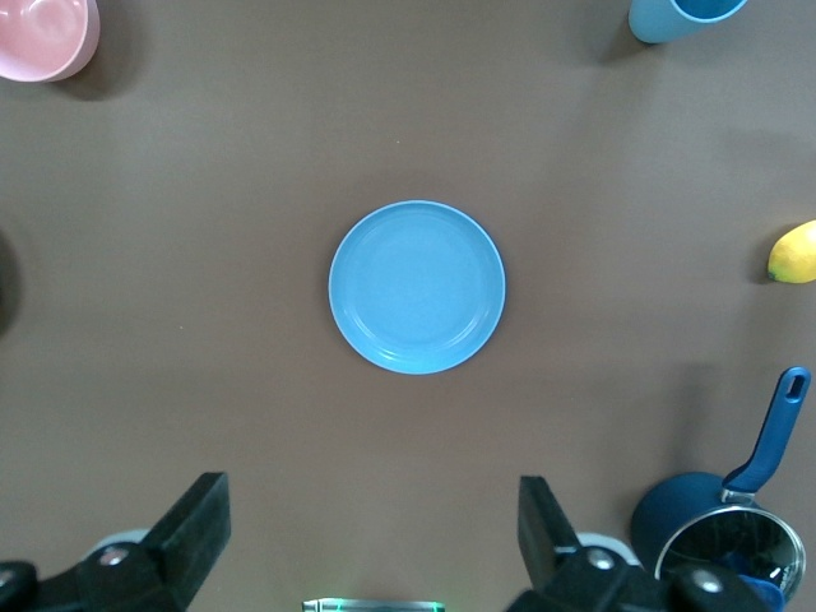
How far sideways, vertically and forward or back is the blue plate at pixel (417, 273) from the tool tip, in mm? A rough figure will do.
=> 22 mm to the right; 52 mm up; 415 mm forward
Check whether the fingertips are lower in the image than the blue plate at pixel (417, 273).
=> yes
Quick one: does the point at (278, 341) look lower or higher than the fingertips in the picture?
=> higher
